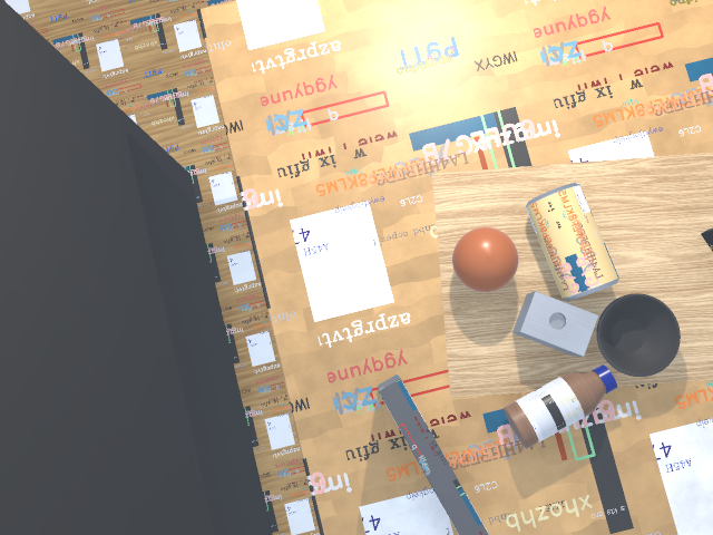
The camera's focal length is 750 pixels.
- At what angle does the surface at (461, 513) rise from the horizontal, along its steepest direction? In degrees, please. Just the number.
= 0
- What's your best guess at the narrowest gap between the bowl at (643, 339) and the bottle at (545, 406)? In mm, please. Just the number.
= 5
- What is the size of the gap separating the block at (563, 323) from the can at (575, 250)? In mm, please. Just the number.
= 5
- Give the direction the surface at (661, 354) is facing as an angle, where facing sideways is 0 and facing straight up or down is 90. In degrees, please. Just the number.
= 34
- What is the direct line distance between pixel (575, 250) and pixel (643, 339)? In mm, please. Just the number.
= 147
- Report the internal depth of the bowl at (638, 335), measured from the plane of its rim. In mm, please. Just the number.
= 35
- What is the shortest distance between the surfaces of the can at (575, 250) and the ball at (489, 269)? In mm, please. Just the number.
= 30
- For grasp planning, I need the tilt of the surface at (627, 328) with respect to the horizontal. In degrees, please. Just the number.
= 0
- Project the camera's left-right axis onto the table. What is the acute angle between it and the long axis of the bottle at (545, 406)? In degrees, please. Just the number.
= 28
